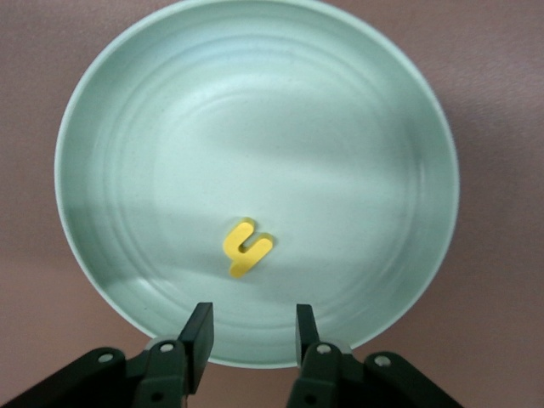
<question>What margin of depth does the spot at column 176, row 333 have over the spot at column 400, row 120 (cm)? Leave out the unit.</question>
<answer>4.4</answer>
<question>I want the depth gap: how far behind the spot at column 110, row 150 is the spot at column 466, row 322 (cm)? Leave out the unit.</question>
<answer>5.1</answer>
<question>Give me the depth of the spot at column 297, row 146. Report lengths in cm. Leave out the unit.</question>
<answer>17.5</answer>
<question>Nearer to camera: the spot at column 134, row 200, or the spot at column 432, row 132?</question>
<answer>spot at column 432, row 132</answer>
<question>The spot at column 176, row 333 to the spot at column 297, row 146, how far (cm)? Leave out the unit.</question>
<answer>13.5</answer>
